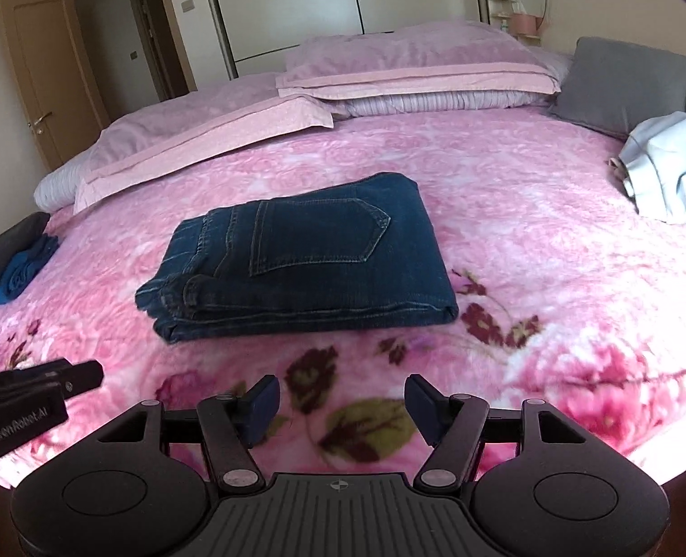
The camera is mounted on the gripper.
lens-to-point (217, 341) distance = 30.4 cm
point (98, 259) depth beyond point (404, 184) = 8.3 cm
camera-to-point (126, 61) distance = 168.0 cm
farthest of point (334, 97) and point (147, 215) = point (334, 97)
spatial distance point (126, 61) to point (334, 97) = 213.9 cm
